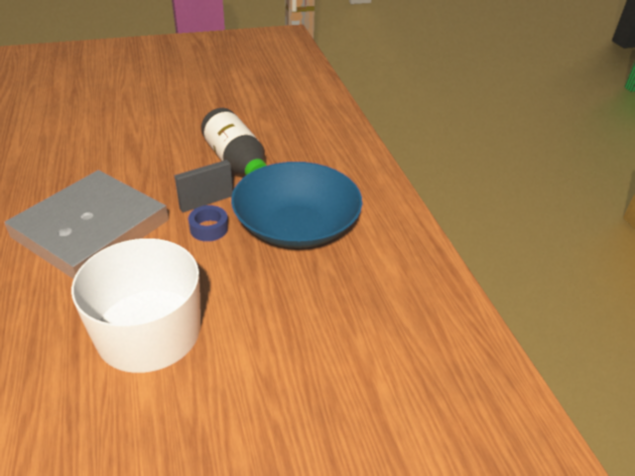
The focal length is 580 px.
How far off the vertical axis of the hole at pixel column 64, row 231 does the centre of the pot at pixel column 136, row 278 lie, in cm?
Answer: 17.2
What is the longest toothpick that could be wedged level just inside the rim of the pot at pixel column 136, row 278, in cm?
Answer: 11.3
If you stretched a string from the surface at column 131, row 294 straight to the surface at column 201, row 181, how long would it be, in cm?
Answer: 17.6
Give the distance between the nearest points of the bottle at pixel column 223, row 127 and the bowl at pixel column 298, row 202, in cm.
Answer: 0.5
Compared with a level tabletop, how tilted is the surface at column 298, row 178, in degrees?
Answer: 52
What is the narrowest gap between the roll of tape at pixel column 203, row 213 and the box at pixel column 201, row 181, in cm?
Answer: 2.2
